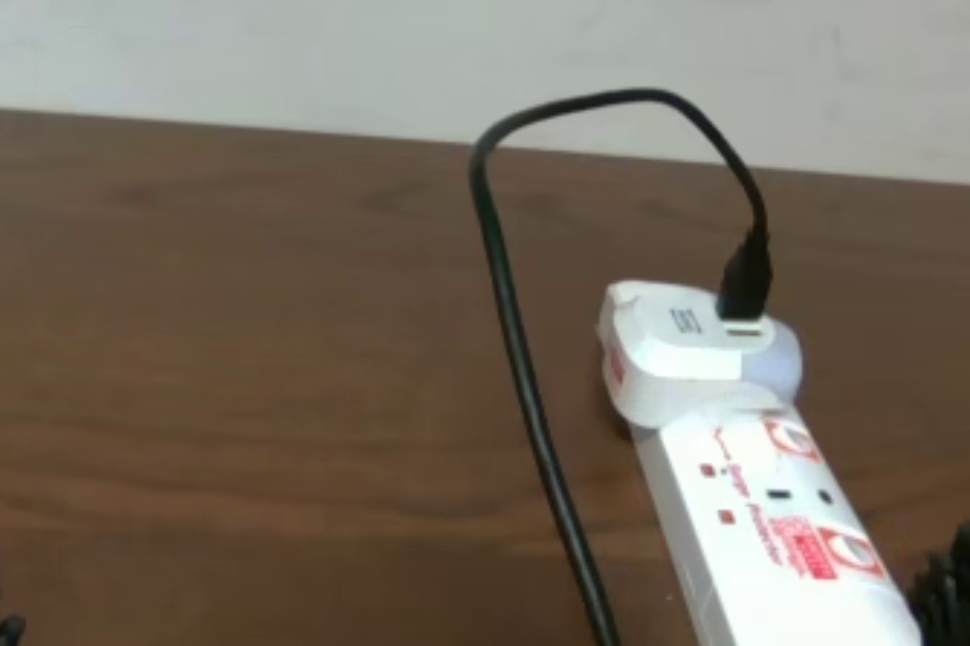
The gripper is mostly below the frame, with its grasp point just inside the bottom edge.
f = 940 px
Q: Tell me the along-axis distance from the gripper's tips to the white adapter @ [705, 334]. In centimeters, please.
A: Approx. 24.5 cm.
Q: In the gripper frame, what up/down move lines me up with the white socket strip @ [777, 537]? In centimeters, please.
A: 12.5 cm down.
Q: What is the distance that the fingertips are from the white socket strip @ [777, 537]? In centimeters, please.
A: Approx. 23.3 cm.
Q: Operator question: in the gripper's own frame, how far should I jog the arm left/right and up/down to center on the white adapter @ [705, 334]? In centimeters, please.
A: 10.0 cm to the right; 9.4 cm down.
